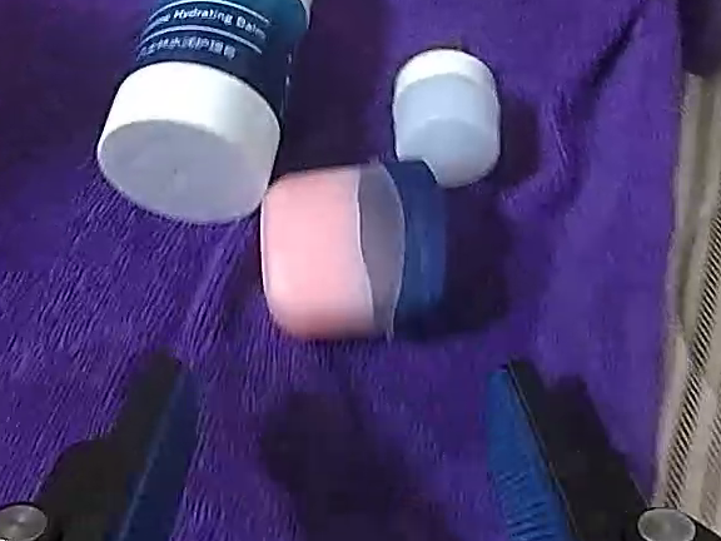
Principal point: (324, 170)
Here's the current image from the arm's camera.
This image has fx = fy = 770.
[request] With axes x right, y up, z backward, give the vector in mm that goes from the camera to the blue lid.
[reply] (15, -12, -143)
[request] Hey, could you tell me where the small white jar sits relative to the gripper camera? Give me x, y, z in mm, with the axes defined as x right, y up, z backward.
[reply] (22, 14, -158)
